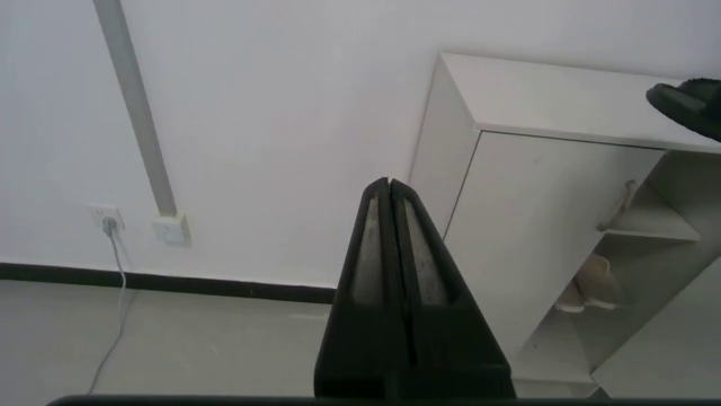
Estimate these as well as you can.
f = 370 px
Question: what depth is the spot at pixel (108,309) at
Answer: That's 0.839 m.

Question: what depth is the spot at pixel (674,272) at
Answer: That's 0.576 m.

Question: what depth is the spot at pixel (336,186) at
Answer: That's 0.687 m.

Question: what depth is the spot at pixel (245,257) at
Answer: That's 0.813 m.

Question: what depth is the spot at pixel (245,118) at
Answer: That's 0.603 m.

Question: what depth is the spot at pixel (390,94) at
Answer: That's 0.575 m.

